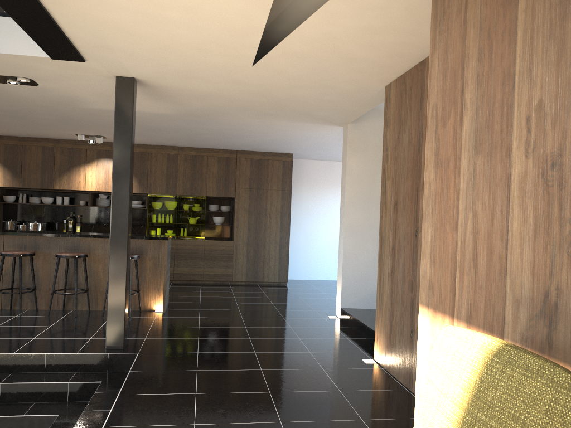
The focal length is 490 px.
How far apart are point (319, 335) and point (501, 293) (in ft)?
14.6

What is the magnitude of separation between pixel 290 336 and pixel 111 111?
12.4 feet

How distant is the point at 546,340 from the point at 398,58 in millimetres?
3174

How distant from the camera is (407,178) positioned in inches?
167

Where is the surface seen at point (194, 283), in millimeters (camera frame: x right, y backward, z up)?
(-1796, -9799, -1242)

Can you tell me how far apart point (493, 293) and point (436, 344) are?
31 cm

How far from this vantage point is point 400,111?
14.6ft

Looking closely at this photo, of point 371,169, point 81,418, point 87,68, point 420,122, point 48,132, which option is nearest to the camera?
point 81,418

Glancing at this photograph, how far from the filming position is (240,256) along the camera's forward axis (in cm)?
996

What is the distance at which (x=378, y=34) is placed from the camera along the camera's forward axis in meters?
3.51

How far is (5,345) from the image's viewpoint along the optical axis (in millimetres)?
4849

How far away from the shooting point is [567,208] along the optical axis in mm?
1231

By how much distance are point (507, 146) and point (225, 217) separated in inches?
371

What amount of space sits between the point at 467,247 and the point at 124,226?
3882mm

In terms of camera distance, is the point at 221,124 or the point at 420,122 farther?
the point at 221,124

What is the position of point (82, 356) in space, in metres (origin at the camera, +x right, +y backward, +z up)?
(-1.93, -4.69, -1.29)

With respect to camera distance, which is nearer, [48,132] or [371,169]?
[371,169]

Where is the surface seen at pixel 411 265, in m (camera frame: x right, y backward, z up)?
(1.04, -4.09, -0.37)

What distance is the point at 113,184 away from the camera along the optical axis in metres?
4.86

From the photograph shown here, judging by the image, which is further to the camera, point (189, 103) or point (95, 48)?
point (189, 103)

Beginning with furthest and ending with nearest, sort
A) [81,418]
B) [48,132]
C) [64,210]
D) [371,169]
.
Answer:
[64,210]
[48,132]
[371,169]
[81,418]

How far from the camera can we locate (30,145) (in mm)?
9296

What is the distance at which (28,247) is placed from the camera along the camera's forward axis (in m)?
6.61
